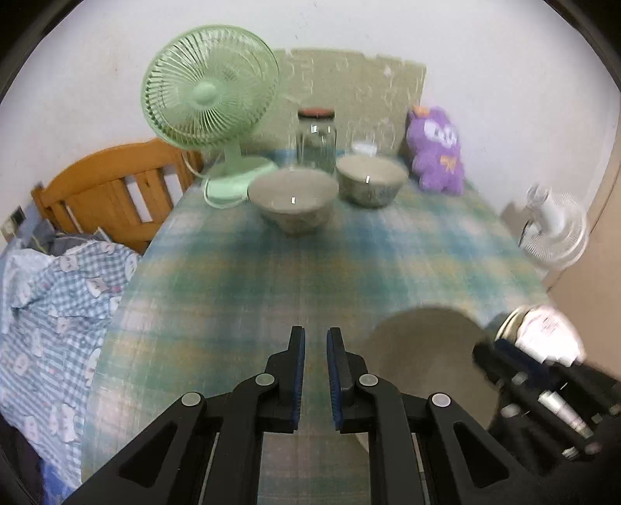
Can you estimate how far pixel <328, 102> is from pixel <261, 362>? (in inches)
I get 21.0 inches.

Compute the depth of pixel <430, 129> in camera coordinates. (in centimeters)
The camera is 40.6 centimeters from pixel <430, 129>.

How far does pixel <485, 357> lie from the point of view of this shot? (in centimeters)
10.7 centimeters from the camera.

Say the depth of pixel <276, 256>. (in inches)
It's about 12.4 inches away.

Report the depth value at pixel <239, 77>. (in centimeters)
Its depth is about 23.0 centimeters.

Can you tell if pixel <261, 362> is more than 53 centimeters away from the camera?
No.

